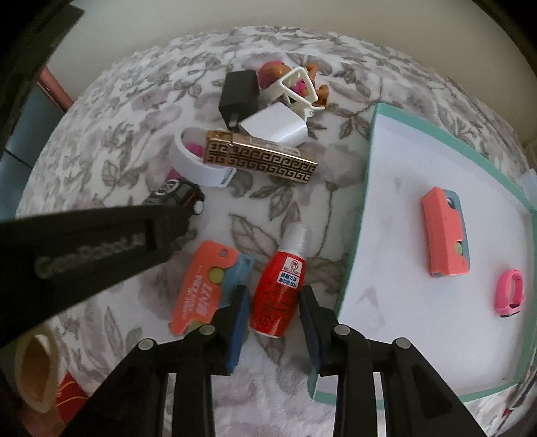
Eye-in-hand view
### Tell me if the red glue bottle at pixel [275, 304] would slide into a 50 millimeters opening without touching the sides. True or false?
true

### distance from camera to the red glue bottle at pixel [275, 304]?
about 11.4 centimeters

